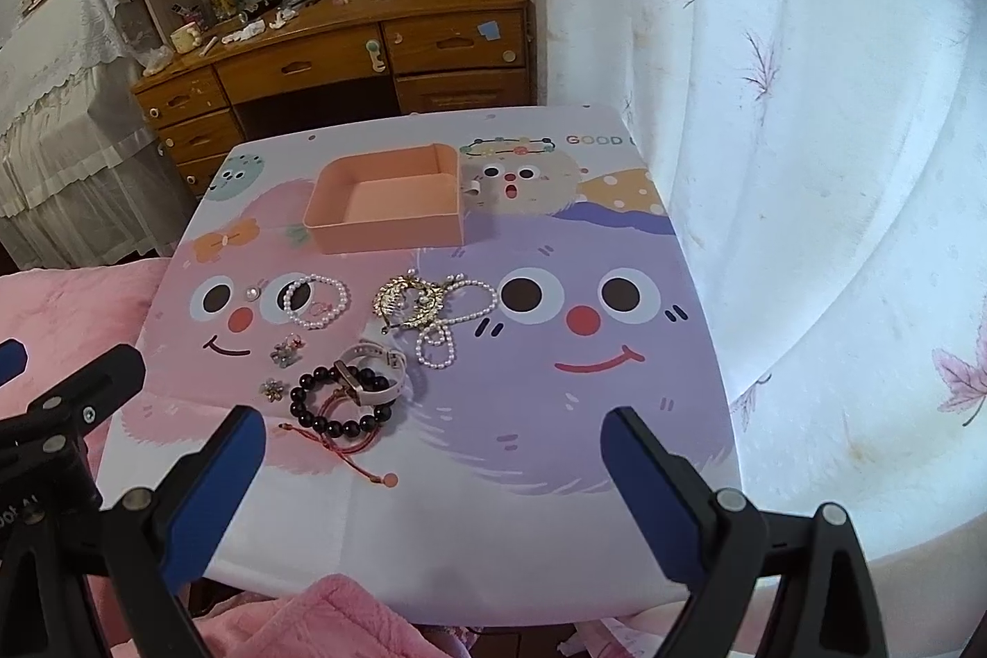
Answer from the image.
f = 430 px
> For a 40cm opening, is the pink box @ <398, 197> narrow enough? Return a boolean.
True
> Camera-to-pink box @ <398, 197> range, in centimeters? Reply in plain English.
The photo places the pink box @ <398, 197> at a depth of 52.4cm.
